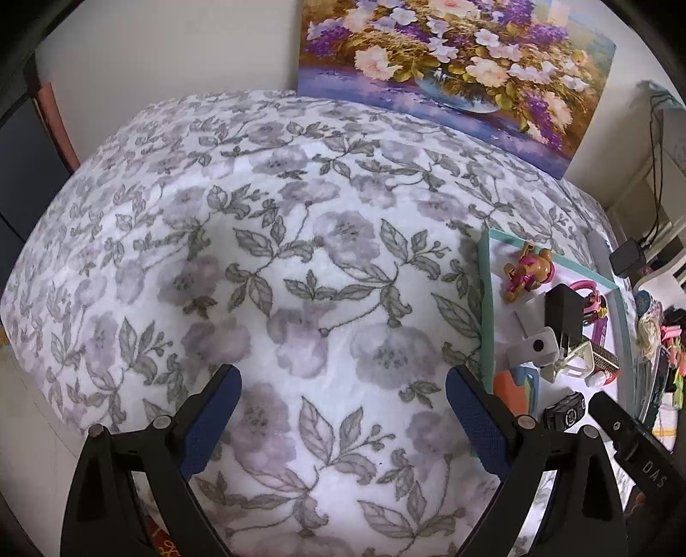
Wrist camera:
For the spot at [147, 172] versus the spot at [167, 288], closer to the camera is the spot at [167, 288].
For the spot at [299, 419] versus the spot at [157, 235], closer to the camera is the spot at [299, 419].
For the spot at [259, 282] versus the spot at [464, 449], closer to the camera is the spot at [464, 449].
